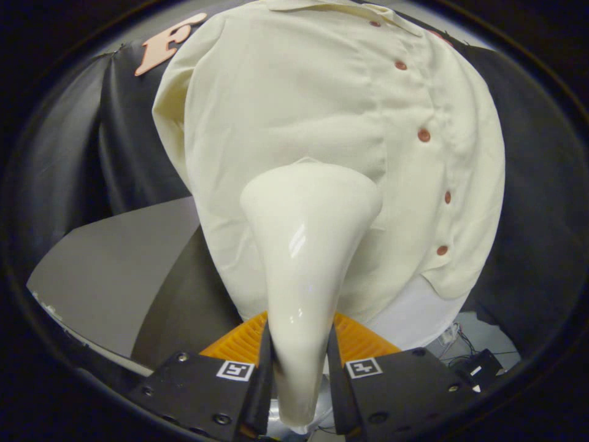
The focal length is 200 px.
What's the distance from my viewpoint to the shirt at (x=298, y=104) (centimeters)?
14.4 cm

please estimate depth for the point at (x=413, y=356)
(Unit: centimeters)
5.6 cm

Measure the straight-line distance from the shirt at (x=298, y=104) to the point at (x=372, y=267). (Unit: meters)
0.188 m

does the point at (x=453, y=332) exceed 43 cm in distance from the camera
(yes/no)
yes

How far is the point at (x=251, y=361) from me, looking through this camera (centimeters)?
7.3 cm

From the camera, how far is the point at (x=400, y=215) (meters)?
0.175 m

